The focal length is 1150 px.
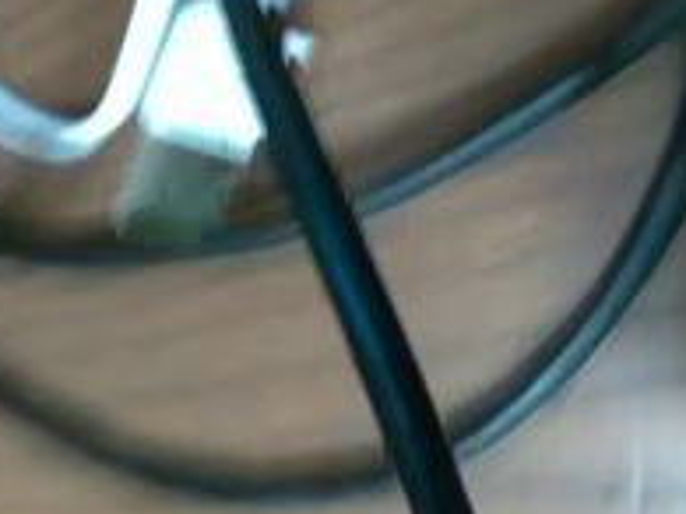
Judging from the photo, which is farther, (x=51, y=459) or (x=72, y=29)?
(x=51, y=459)

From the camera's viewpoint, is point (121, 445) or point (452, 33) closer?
point (452, 33)

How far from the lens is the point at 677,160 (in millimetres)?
118

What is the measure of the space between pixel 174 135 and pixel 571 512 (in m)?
0.07

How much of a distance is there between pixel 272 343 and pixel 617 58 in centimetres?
6.2

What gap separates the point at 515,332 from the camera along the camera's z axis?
134mm

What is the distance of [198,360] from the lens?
0.17m

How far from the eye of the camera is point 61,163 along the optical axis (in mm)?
170

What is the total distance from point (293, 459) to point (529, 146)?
58mm

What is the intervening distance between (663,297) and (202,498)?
8.0 cm

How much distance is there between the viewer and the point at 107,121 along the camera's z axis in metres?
0.16

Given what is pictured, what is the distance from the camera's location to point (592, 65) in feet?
0.40

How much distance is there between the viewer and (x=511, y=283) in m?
0.13

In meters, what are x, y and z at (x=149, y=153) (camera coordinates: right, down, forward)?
(-0.026, -0.014, 0.160)

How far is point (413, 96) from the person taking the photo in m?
0.14

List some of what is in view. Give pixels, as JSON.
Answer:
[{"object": "white cable", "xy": [184, 58]}, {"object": "black cable", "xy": [346, 304]}]

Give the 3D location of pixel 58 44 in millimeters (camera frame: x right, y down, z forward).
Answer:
(-39, -29, 165)
